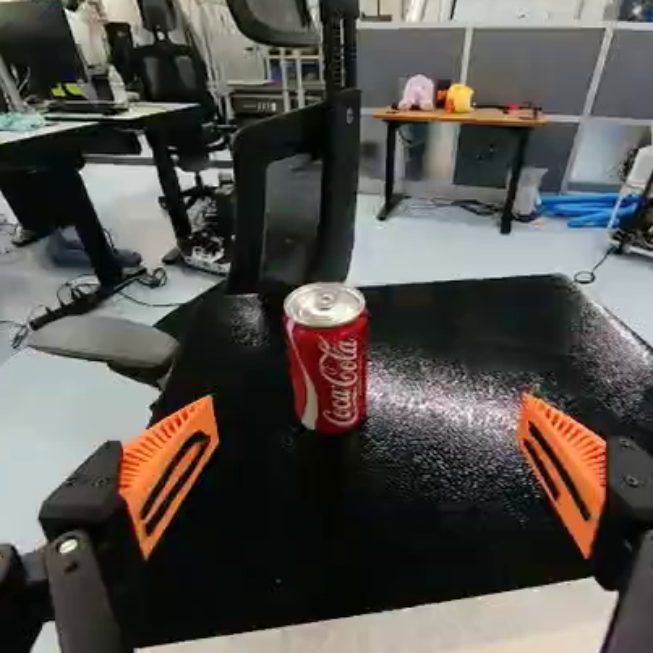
Prompt: By the rule that equal-sized things look smaller with distance, which of two equal-sized objects at these positions would seem largest, the red cola can near (328, 360) or the black office chair near (294, 193)?
Response: the red cola can

Prompt: If a depth cutoff kept only the closer of the red cola can near (328, 360) and the black office chair near (294, 193), would the red cola can near (328, 360) be cut out?
Response: no

Prompt: Suppose you tipped the photo onto its side so its top edge faced right. Which of the black office chair near (294, 193) or the red cola can near (328, 360) would sit nearer the left edge?
Response: the red cola can

